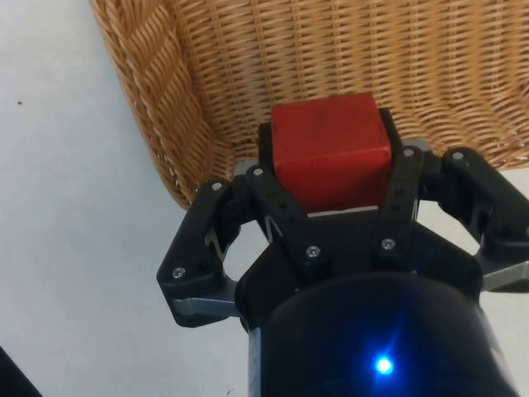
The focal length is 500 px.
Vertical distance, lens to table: 13.9 inches
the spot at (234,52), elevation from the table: 0.6 inches
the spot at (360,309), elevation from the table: 10.9 inches
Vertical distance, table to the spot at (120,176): 0.0 inches
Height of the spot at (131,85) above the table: 2.7 inches
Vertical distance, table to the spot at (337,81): 0.6 inches
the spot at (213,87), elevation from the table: 0.7 inches
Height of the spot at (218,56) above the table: 0.6 inches
